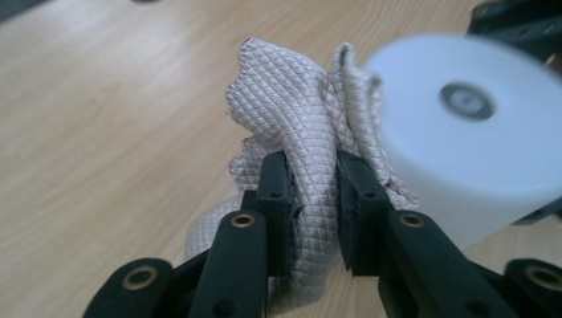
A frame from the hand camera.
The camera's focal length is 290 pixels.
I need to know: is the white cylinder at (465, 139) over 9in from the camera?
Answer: No.
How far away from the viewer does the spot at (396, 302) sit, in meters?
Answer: 0.063m.
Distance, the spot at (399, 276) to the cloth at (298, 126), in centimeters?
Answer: 5.1cm.
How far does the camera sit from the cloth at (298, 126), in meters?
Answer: 0.092m.
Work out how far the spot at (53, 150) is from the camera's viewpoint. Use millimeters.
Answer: 234mm.
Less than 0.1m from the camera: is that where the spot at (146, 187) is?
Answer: No.
